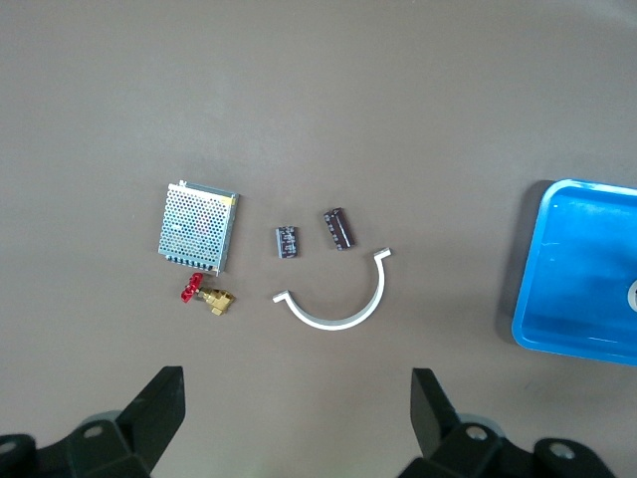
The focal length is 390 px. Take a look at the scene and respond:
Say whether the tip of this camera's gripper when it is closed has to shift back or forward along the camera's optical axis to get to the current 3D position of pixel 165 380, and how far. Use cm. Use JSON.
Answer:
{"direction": "back", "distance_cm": 2.9}

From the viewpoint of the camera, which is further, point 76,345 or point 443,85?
point 76,345

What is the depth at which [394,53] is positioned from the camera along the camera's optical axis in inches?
22.45

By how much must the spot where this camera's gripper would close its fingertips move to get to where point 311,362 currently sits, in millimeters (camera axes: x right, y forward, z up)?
(-7, 483, -139)

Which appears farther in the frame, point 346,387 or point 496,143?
point 346,387

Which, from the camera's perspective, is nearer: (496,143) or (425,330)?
(496,143)

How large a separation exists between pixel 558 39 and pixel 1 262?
0.950 m

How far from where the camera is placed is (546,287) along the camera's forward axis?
608mm

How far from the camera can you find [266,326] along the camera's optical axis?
0.642m

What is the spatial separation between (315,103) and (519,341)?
48.1 cm

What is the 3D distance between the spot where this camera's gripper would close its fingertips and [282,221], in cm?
46.4

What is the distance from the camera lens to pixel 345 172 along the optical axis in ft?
1.966

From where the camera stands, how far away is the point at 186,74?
589 millimetres

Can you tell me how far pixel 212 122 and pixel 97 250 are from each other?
0.942 ft

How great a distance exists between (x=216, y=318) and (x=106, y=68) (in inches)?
16.94

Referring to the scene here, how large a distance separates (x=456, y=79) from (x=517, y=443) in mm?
605

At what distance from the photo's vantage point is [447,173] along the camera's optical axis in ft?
1.942

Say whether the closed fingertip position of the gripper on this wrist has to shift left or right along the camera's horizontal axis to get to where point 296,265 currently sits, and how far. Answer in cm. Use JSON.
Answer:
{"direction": "left", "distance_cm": 3.1}

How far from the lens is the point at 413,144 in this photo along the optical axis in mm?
588

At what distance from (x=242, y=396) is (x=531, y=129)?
0.634m

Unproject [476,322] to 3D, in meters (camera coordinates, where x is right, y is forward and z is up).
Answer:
(0.251, 0.623, -0.128)

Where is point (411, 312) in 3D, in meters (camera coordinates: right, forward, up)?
(0.146, 0.626, -0.112)

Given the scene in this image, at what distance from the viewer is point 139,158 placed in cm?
61.1

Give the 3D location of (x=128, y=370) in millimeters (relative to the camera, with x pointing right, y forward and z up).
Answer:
(-335, 666, -222)

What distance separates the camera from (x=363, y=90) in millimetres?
580
